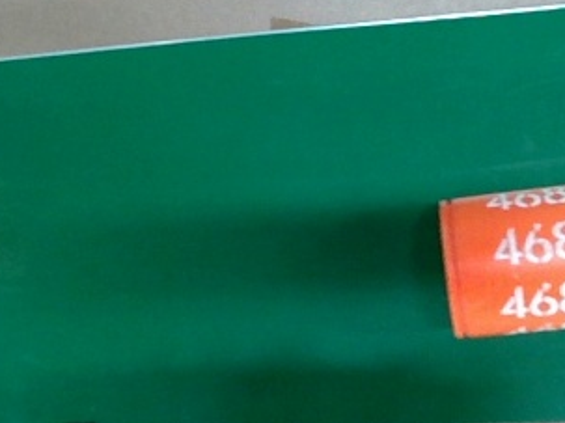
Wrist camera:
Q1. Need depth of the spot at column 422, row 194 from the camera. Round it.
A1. About 25cm.

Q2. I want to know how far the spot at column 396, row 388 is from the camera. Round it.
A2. About 27cm.

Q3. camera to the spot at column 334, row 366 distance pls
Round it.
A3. About 27cm.

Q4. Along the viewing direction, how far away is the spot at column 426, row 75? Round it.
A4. About 24cm.

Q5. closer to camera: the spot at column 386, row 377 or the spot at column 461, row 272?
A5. The spot at column 461, row 272.

